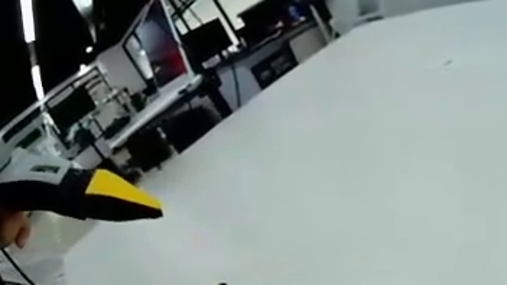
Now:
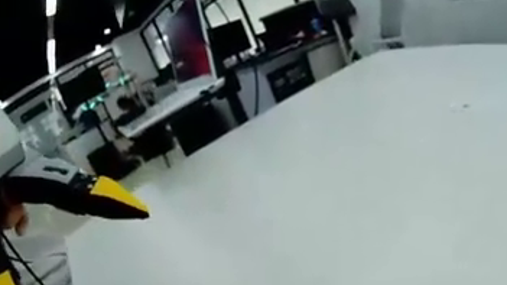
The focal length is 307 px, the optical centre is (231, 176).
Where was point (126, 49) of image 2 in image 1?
[111, 65]
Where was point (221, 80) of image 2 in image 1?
[199, 77]
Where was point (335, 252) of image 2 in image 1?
[327, 231]
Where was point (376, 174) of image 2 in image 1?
[363, 144]
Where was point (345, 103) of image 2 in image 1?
[327, 81]
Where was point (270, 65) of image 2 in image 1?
[253, 59]
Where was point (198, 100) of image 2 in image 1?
[179, 100]
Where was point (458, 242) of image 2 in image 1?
[459, 201]
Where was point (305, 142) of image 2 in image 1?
[289, 125]
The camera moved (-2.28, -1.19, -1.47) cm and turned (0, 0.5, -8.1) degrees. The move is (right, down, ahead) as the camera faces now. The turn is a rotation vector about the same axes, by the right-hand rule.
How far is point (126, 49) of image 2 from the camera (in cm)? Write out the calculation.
Match in image 1: (111, 65)
Lens distortion: too large to triangulate
Depth by eye ≈ 455.5 cm
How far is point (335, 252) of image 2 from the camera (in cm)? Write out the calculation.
Match in image 1: (327, 231)
Lens distortion: too large to triangulate
Depth by eye ≈ 25.0 cm
